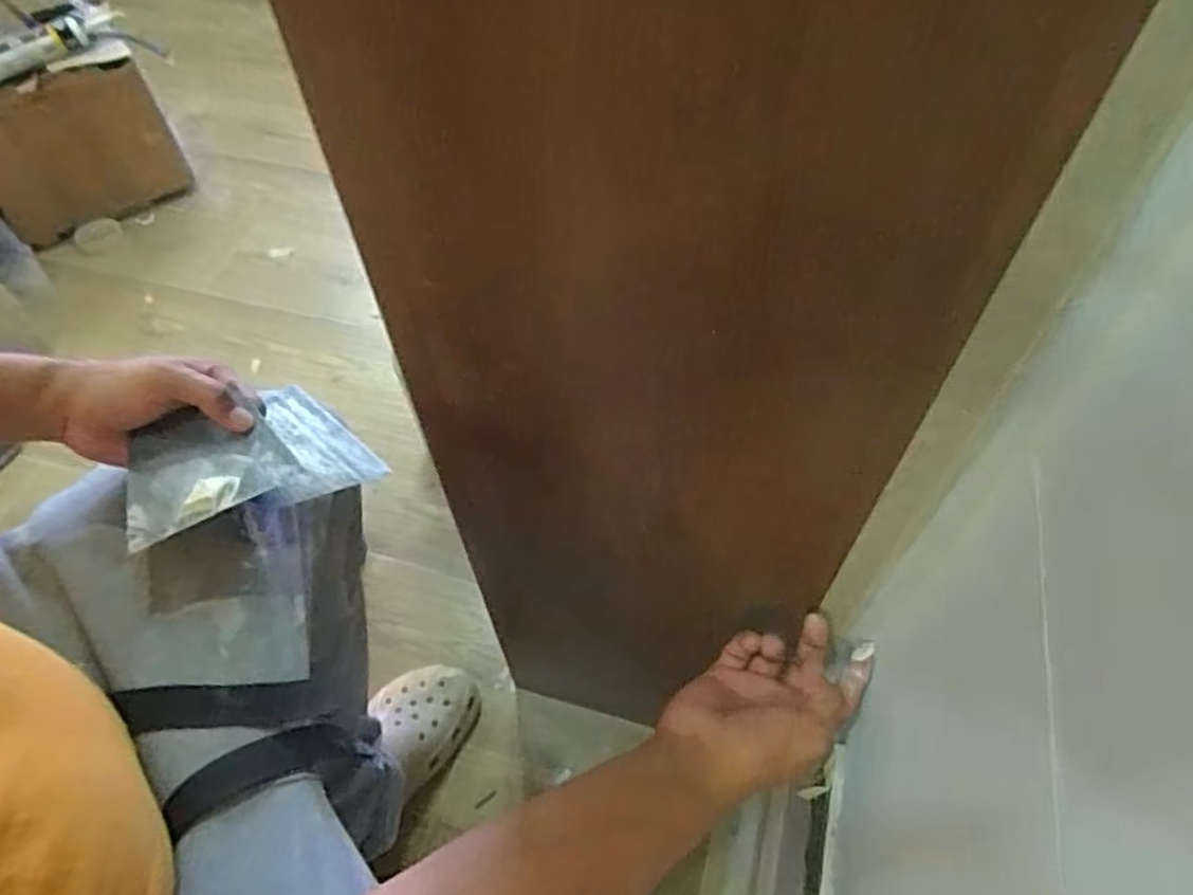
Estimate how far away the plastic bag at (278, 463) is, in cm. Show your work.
Endpoints: (127, 544), (388, 466)
Real span ≈ 19.1 cm
Span in the image = √((388 - 127)² + (544 - 466)²) = 272 px
Focal length ≈ 730 px
Depth = focal length · real span / span in the image = 730 · 19.1 / 272 = 51.3 cm
